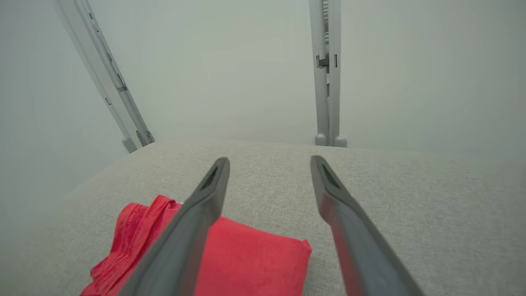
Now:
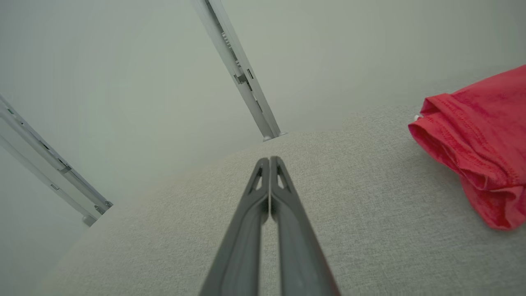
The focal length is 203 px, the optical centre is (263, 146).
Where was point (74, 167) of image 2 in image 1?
[129, 89]
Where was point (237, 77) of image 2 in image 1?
[319, 59]
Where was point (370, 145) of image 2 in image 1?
[481, 229]
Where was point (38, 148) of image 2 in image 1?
[104, 60]
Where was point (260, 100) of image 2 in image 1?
[333, 94]
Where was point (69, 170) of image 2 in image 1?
[124, 90]
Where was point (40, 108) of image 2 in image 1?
[116, 23]
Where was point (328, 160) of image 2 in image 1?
[415, 221]
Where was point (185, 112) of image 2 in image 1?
[248, 76]
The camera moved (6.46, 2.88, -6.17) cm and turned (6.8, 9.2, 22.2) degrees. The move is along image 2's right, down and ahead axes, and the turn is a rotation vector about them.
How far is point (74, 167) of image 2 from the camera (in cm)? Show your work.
Match in image 1: (129, 89)
Lens distortion: too large to triangulate
Depth by eye ≈ 102.5 cm
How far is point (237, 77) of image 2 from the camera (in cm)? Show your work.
Match in image 1: (319, 59)
Lens distortion: small
Corrected for the turn = (319, 59) rotated by (-6.8, -9.2, -22.2) degrees = (254, 79)
Parallax in x = 254 − 237 = 17 px
Pixels from centre = 254 − 263 = -9 px
Depth = (focal length × move right − pixels from centre × move ahead) ÷ parallax = (203 × 6.46 − (-9) × (-6.17)) ÷ 17 = (1311.38 − 55.53) ÷ 17 = 1255.85 ÷ 17 = 73.9 cm
